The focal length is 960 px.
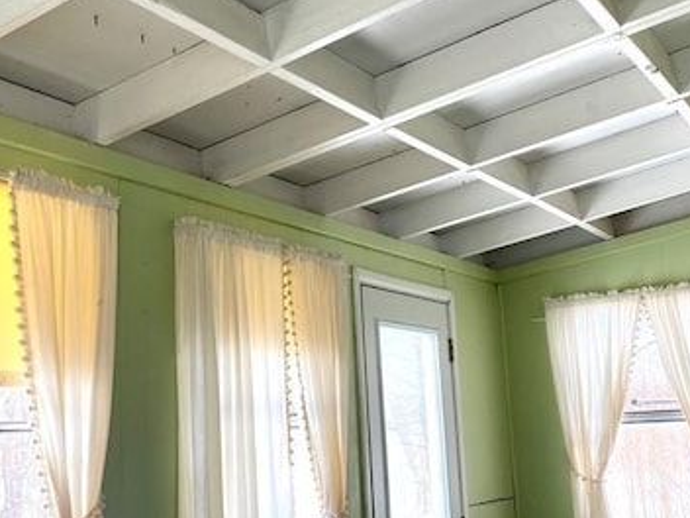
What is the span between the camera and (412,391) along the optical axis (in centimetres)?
489

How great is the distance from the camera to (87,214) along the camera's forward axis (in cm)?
295

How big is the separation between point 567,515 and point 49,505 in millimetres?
3651

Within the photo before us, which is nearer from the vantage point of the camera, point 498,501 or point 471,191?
point 471,191

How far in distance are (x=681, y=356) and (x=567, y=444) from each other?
2.65 feet

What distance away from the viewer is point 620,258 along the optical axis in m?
5.58

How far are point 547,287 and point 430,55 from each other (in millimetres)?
2791

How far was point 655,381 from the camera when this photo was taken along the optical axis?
5.41 metres

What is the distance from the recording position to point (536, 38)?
10.1 feet

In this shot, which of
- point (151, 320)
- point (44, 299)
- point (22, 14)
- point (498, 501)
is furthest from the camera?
point (498, 501)

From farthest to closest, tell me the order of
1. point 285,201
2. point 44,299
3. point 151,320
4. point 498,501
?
point 498,501
point 285,201
point 151,320
point 44,299

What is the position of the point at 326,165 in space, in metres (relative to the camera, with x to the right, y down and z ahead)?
(-0.08, -0.40, 4.09)

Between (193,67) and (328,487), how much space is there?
1858 millimetres

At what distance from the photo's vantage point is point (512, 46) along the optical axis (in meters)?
3.11

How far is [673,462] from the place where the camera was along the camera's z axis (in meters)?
5.34

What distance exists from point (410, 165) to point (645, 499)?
8.20 ft

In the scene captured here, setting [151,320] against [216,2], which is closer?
[216,2]

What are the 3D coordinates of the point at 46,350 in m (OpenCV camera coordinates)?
(-0.86, 0.26, 2.71)

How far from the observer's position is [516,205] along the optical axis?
473 centimetres

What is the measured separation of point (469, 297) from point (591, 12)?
292 centimetres

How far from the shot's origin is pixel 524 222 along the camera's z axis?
17.3ft

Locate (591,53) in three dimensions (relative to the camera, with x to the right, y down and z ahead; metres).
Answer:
(0.85, -0.72, 3.41)
